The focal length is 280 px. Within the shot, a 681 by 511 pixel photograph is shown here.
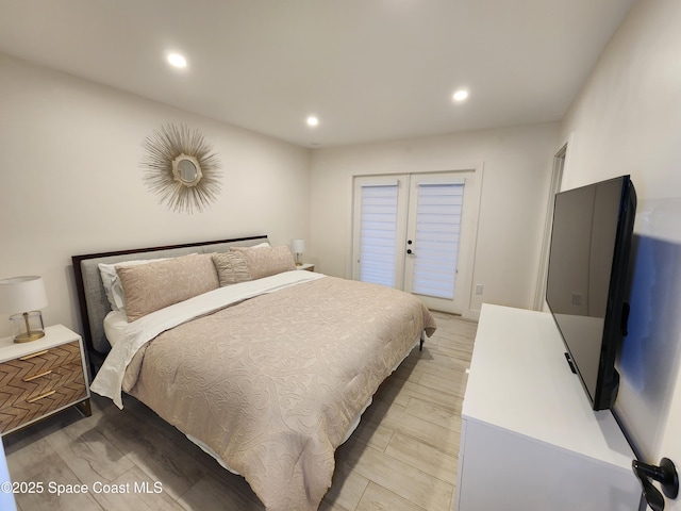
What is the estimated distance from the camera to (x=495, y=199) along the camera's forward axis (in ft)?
11.1

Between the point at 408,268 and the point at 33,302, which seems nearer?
the point at 33,302

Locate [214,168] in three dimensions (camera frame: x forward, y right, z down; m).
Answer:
(3.13, -1.41, -0.97)

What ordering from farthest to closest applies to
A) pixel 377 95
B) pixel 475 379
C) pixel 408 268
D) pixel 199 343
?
pixel 408 268 > pixel 377 95 > pixel 199 343 > pixel 475 379

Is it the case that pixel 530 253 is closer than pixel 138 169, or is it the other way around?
pixel 138 169

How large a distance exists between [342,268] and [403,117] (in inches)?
95.4

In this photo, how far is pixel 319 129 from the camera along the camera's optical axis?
3.41 metres

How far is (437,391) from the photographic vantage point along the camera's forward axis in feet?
7.42

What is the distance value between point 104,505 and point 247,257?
2.01 metres

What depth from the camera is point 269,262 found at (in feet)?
10.3

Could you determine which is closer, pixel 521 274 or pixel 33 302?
pixel 33 302

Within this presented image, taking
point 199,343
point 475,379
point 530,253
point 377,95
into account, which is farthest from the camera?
point 530,253

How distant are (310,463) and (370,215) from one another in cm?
346

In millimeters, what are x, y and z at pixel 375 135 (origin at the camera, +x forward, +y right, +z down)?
(3686, 454, -1570)

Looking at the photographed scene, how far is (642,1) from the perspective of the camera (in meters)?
1.23

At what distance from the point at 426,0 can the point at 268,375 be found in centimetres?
193

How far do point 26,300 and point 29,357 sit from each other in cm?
33

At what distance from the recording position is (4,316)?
190 cm

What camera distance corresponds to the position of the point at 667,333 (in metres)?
0.77

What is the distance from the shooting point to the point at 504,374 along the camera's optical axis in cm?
126

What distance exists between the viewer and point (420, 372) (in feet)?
8.29

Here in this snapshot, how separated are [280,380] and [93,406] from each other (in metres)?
1.76

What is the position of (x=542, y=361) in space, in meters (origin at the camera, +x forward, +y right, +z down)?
(1.38, 0.99, 0.52)
